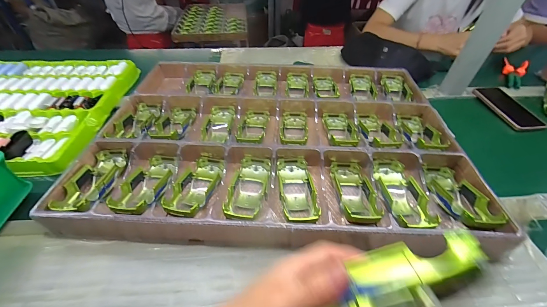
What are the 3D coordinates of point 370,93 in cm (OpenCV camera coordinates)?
(24.2, -15.2, 60.2)

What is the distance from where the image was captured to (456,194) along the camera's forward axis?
395 millimetres

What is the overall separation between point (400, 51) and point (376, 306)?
0.696 metres

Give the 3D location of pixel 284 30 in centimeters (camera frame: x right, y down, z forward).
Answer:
(10.3, -114.8, 223.3)

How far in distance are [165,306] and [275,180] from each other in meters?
0.218

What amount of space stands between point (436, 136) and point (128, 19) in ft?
6.040

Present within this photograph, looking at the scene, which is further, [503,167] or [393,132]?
[503,167]

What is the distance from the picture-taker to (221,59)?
76.6cm

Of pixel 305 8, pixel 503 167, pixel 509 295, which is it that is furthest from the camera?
pixel 305 8

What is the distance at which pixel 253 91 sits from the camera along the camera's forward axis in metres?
0.571

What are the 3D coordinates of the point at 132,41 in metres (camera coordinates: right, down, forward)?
(-1.022, -0.813, 1.746)

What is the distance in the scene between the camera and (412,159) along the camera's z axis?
40.3 cm

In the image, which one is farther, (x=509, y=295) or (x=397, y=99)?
(x=397, y=99)

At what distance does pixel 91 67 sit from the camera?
681mm

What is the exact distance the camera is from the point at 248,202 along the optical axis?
0.382 meters

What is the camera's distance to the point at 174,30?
59.60 inches

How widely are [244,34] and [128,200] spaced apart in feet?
4.675

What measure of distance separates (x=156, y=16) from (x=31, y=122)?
4.708 feet

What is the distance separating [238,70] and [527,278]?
2.152 ft

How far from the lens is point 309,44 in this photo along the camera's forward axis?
6.192 feet

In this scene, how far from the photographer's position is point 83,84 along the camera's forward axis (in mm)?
609

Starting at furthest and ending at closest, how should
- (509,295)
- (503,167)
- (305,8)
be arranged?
(305,8), (503,167), (509,295)

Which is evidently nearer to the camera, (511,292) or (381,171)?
(511,292)
